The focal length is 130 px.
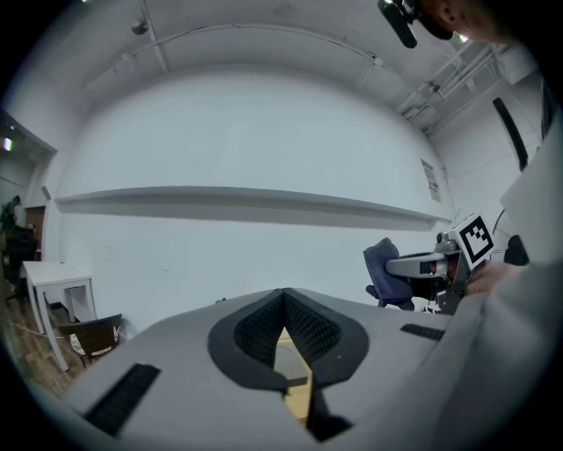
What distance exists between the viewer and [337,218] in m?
0.910

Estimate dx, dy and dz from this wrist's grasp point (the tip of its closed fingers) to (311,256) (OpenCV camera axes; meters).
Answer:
(0.179, 0.152, 0.733)

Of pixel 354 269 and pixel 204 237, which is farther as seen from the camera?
pixel 354 269

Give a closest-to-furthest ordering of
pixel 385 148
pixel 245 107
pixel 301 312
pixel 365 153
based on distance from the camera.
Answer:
pixel 301 312
pixel 245 107
pixel 365 153
pixel 385 148

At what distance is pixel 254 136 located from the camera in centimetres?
72.2

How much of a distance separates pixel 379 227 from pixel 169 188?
1.532 meters

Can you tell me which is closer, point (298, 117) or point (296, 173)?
point (296, 173)

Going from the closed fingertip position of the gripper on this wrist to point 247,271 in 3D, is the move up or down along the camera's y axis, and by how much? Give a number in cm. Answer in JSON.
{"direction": "down", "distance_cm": 22.7}

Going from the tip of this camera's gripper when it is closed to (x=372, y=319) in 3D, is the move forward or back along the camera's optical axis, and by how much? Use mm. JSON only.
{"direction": "back", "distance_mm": 53}

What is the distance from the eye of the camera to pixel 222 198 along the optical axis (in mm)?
791

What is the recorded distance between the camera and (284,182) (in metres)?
0.708

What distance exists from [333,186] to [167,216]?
108.5 centimetres

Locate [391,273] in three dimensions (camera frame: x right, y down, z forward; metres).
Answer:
(0.203, 0.091, 0.201)

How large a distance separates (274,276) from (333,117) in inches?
50.72

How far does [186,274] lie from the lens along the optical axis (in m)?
0.694

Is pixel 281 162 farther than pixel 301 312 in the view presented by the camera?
Yes

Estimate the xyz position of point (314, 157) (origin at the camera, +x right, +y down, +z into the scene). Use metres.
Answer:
(0.197, -0.429, 0.770)

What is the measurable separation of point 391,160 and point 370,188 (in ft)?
1.575

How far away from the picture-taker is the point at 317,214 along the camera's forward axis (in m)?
0.886

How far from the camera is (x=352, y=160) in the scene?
82.5 centimetres

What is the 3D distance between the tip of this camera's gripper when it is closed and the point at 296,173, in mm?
716

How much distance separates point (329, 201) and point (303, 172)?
0.261m

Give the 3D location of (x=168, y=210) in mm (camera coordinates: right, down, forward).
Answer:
(-760, -102, 718)

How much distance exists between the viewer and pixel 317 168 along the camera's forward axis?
759 mm

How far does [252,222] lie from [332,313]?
0.772m

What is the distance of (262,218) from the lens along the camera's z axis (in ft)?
2.692

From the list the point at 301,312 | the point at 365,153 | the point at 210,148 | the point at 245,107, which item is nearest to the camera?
the point at 301,312
